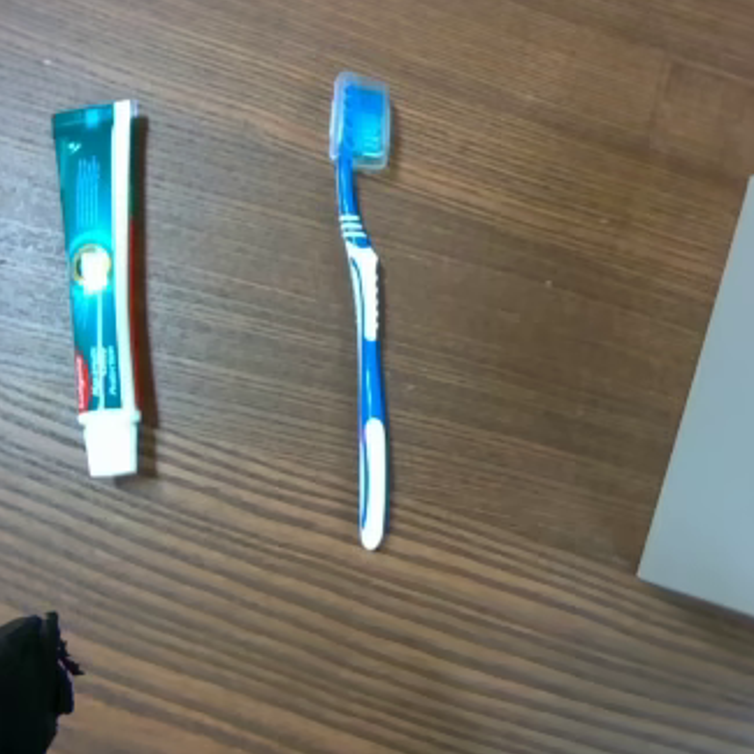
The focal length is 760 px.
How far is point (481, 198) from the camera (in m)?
0.314
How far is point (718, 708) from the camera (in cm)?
30.2
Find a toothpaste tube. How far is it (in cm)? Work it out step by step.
Location: (93, 131)
Opposite edges: (95, 108), (97, 476)
Span in pixels = √((97 − 95)² + (476 − 108)²) = 368 px
True span ≈ 14.2 cm
Distance = focal length × true span ÷ span in pixels = 760 × 14.2 ÷ 368 = 29.3 cm
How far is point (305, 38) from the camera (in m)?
0.313
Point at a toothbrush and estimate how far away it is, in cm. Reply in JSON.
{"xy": [363, 96], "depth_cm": 30.1}
